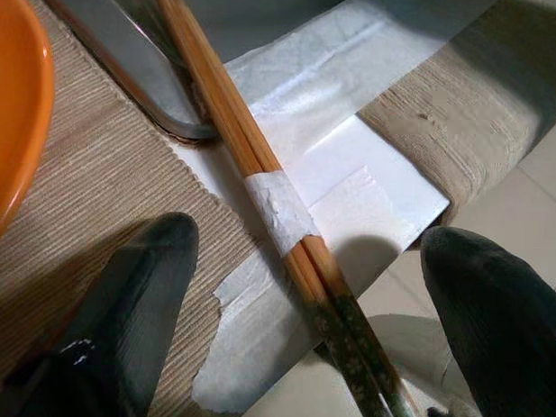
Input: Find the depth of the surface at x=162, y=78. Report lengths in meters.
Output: 0.130m
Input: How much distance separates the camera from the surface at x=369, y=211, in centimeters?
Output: 12.1cm
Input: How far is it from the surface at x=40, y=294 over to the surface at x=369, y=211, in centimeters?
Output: 10.0cm
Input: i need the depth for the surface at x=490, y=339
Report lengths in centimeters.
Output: 7.0cm
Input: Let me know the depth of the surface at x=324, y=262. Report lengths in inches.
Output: 4.2in
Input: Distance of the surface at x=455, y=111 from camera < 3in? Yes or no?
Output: no
